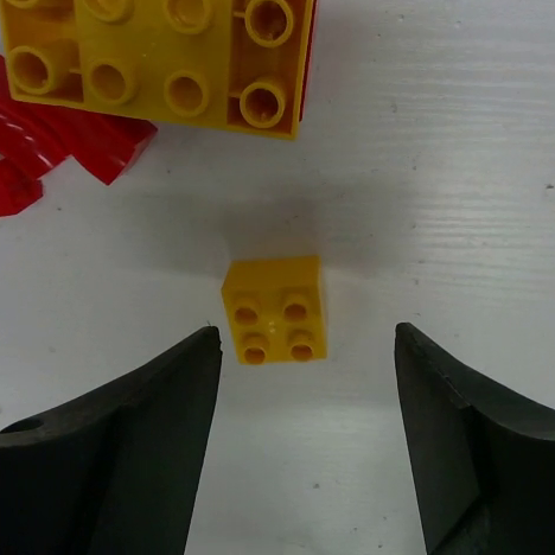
What would you say the width of the small yellow brick at pixel 275,308 is?
Approx. 0.031 m
Camera-wise, the large yellow brick at pixel 155,51 or the small yellow brick at pixel 275,308, which is closer?
The large yellow brick
